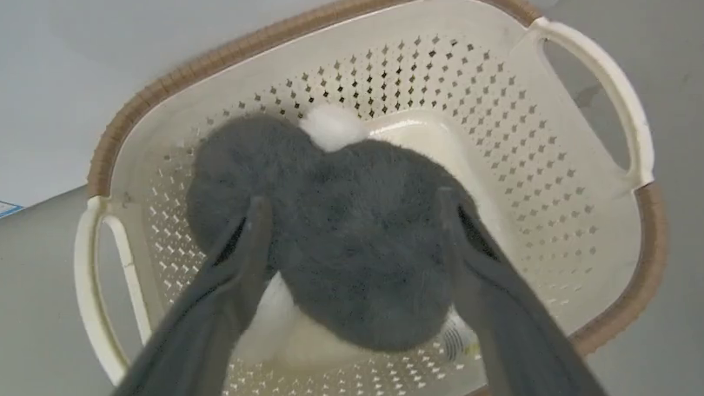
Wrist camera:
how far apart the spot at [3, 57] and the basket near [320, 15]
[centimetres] Estimated: 17.5 cm.
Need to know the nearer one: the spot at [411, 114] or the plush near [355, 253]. The plush near [355, 253] is nearer the lens.
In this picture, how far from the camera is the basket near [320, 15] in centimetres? About 26.4 cm.
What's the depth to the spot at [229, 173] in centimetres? Roughly 28.8 cm.
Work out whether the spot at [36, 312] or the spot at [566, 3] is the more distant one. The spot at [566, 3] lies farther out.
